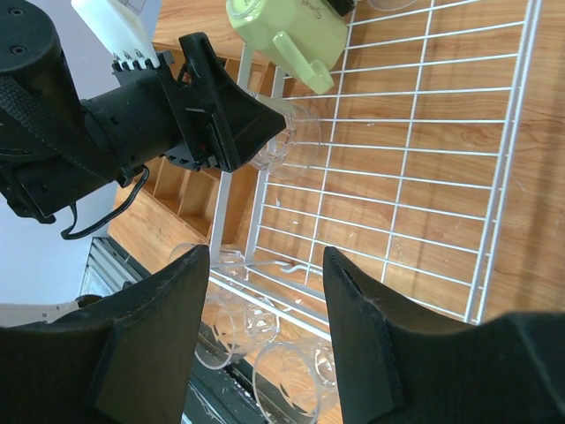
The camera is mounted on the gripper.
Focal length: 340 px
For alignment with the dish rack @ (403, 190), the direction of travel is right.
The yellow-green mug lies roughly 0.258 m from the fingertips.
In the gripper's forward direction, the gap from the tips to the dish rack measures 0.168 m.
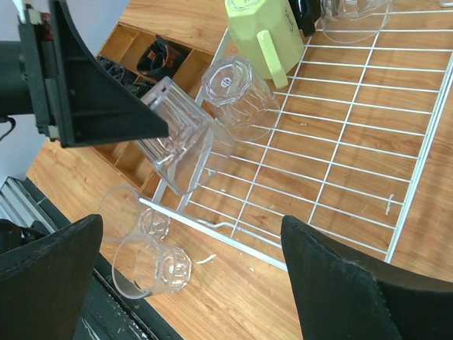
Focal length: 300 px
For alignment with the dish rack @ (338, 165), the direction of travel is right.
The yellow-green mug lies roughly 0.295 m from the fingertips.
In the gripper's forward direction, the gap from the tips to the dish rack @ (338, 165) measures 0.190 m.
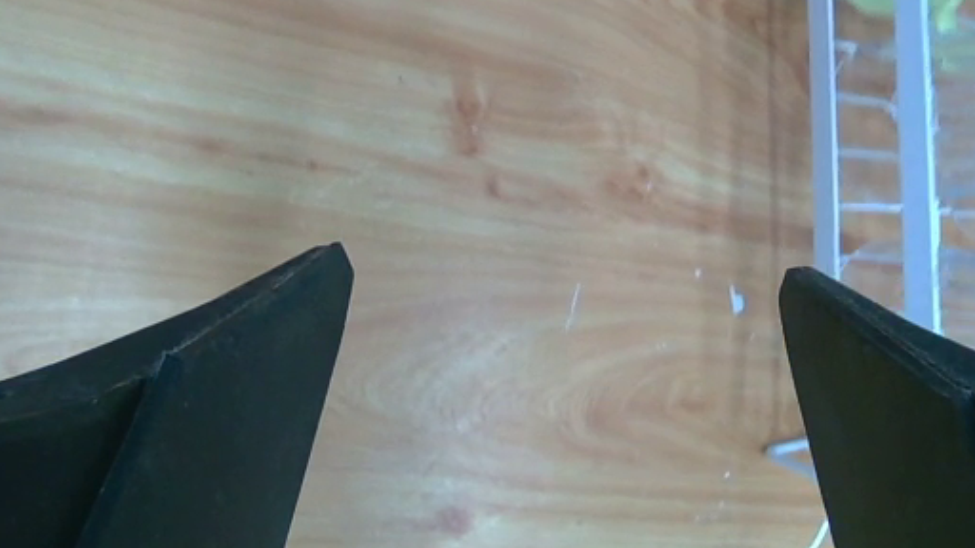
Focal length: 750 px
For alignment with the dish rack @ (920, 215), the direction of travel is right.
In the gripper's forward direction, the gap from the tips to the dish rack measures 0.099 m.
